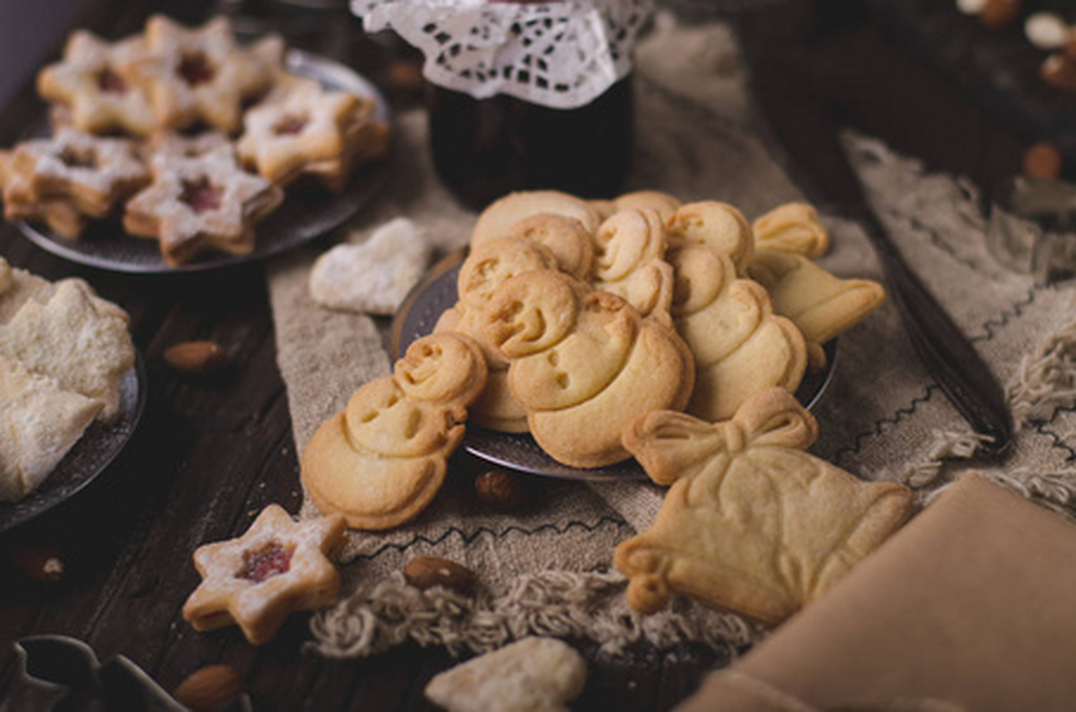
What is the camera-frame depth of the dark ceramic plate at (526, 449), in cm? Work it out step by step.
Edges: (402, 302), (816, 402)
True size across the view ≈ 13.0 cm
Apparent size = √((816 − 402)² + (402 − 302)²) = 426 px
Focal length ≈ 1380 px
Distance from the camera = focal length × true size ÷ apparent size = 1380 × 13.0 ÷ 426 = 42.1 cm
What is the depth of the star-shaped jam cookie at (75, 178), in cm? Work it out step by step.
Edges: (9, 159), (149, 180)
True size across the view ≈ 5.3 cm
Apparent size = √((149 − 9)² + (180 − 159)²) = 142 px
Distance from the camera = focal length × true size ÷ apparent size = 1380 × 5.3 ÷ 142 = 51.5 cm
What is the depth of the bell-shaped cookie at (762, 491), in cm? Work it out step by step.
Edges: (614, 560), (912, 499)
True size across the view ≈ 8.5 cm
Apparent size = √((912 − 614)² + (560 − 499)²) = 304 px
Distance from the camera = focal length × true size ÷ apparent size = 1380 × 8.5 ÷ 304 = 38.6 cm
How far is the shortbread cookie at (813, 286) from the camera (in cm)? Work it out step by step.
Edges: (758, 217), (854, 326)
True size across the view ≈ 4.7 cm
Apparent size = √((854 − 758)² + (326 − 217)²) = 145 px
Distance from the camera = focal length × true size ÷ apparent size = 1380 × 4.7 ÷ 145 = 44.7 cm
